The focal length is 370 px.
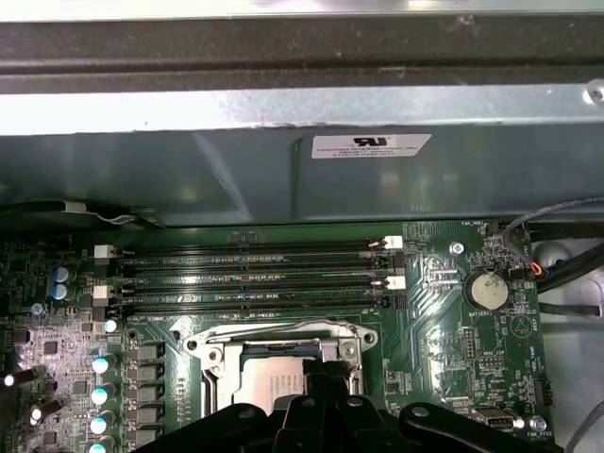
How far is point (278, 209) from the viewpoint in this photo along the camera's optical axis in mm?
174

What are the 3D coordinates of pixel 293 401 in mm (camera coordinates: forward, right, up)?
(113, -3, -52)

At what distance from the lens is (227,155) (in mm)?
103

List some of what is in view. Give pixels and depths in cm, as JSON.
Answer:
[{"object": "round silver coin battery", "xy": [486, 290], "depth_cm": 19.9}]

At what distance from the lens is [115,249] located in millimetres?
190

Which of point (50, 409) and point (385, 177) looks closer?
point (385, 177)

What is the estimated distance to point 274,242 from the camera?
20.5 centimetres

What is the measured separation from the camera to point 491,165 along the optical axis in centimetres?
11.9

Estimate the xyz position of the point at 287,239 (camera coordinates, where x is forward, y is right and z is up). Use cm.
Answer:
(20.6, -0.8, -0.4)

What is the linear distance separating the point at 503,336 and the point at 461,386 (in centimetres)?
3.6

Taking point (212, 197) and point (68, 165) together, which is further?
point (212, 197)

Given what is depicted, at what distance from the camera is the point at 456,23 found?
6.1 cm

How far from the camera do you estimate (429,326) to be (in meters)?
0.202

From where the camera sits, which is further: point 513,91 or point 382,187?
point 382,187

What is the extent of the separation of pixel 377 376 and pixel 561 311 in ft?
0.384

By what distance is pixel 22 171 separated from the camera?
119 mm

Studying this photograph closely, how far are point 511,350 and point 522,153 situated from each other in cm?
13.8

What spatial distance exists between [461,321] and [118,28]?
0.663ft
